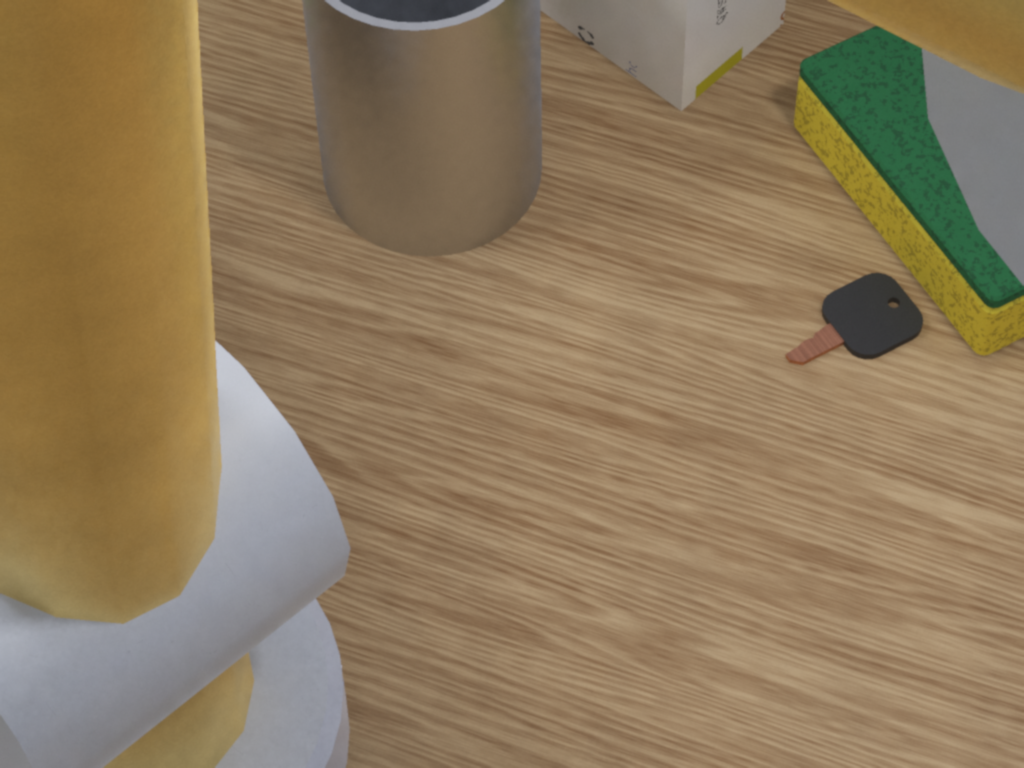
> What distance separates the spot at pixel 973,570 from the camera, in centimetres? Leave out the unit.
84.9
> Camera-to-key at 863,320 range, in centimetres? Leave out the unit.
89.7
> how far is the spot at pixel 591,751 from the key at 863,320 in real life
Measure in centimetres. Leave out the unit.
17.5
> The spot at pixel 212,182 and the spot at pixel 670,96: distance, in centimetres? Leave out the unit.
15.8
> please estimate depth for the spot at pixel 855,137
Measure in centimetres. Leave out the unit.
90.1
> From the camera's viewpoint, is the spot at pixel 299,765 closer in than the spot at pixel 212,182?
yep
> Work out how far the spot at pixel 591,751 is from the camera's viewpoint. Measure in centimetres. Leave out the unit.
81.8
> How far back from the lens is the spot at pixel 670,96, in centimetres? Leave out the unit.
94.7
